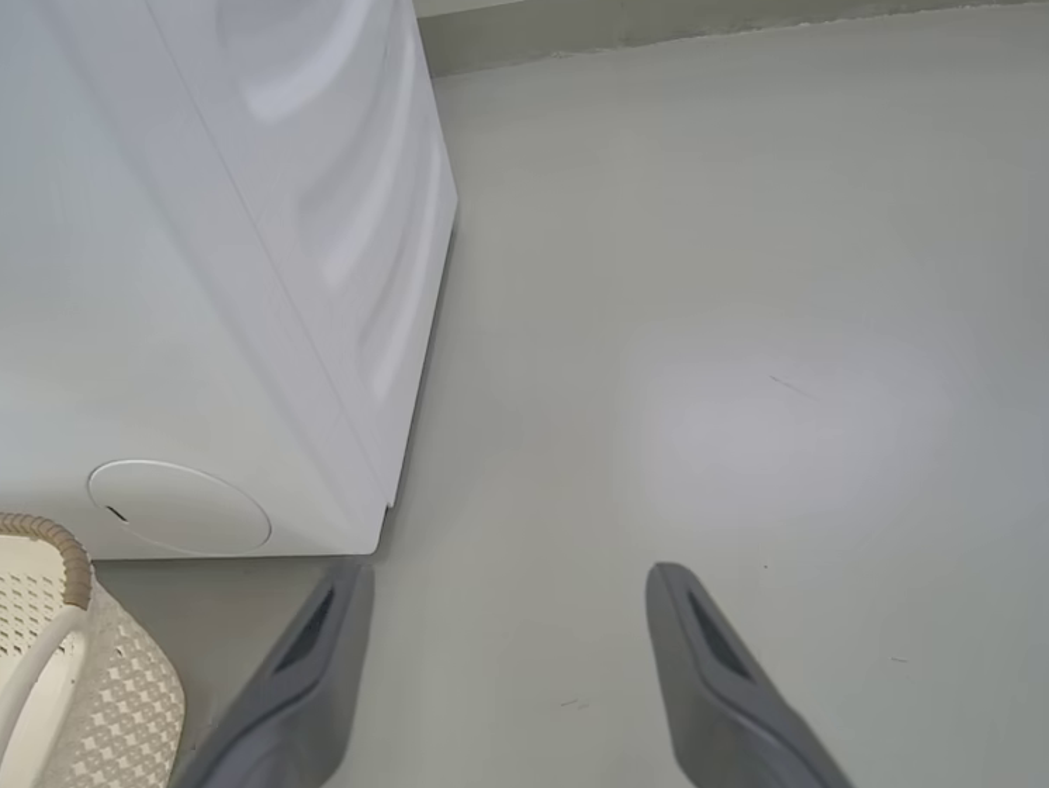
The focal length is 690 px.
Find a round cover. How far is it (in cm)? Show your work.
Position in the image: (180, 507)
Edges: (86, 481), (270, 537)
Span in pixels = sqrt((270 - 86)**2 + (537 - 481)**2) = 192 px
True span ~ 10.8 cm
Distance from the camera = focal length * true span / span in pixels = 690 * 10.8 / 192 = 38.8 cm
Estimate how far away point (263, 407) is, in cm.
32.6
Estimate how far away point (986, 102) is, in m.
0.62
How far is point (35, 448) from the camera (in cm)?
36.8
